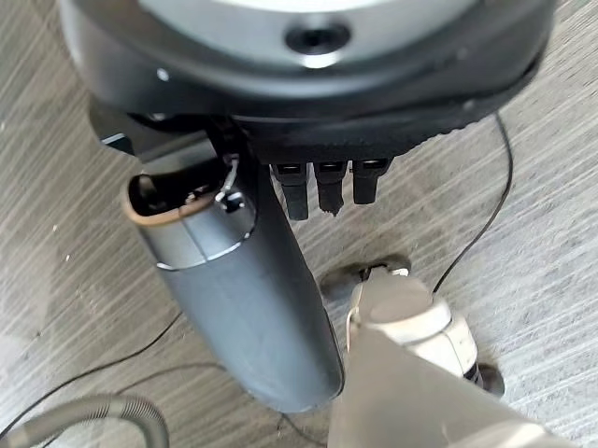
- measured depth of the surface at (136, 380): 83.0 cm
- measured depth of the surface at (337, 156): 8.4 cm
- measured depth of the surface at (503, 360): 54.5 cm
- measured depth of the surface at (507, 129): 49.8 cm
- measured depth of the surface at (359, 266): 59.7 cm
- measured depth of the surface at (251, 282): 7.7 cm
